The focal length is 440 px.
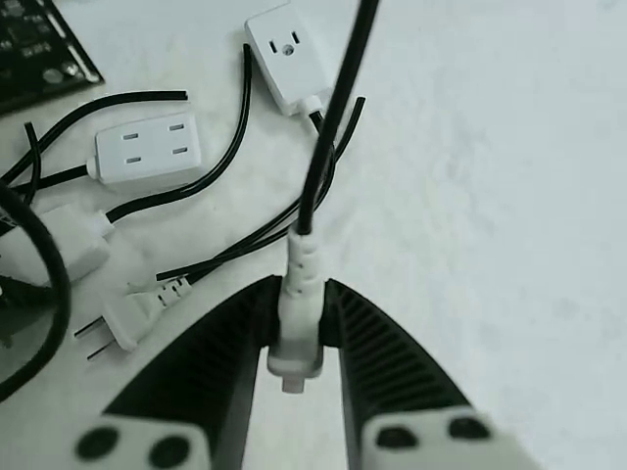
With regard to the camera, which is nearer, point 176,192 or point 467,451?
point 467,451

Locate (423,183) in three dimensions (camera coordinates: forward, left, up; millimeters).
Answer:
(219, -57, 22)

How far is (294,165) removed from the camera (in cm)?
22.2

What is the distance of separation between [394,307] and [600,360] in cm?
9.3

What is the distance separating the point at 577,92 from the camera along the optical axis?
229 mm

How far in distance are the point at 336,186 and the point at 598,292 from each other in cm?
13.0

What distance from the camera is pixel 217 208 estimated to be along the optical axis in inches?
8.57

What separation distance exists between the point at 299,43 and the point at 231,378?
17.2 cm

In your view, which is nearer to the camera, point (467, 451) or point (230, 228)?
point (467, 451)

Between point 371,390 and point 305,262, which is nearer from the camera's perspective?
point 371,390

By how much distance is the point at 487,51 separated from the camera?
0.235 metres

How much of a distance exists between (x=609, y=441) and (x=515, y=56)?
0.189m

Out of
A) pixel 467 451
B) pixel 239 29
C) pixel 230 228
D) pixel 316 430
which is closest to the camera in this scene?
pixel 467 451

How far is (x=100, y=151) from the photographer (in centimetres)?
20.6

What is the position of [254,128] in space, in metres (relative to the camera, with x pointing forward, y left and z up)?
(0.228, 0.027, 0.051)

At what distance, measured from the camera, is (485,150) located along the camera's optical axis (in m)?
0.223

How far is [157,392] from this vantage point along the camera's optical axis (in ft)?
0.283

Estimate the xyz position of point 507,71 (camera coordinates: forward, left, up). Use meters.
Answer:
(0.233, -0.104, 0.082)

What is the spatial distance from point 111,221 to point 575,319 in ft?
0.715

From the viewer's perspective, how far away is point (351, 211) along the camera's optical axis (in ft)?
0.711

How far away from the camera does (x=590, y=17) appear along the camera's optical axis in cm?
23.9

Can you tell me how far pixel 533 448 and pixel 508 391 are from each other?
25mm

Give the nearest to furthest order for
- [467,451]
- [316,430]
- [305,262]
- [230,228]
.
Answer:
[467,451], [305,262], [316,430], [230,228]
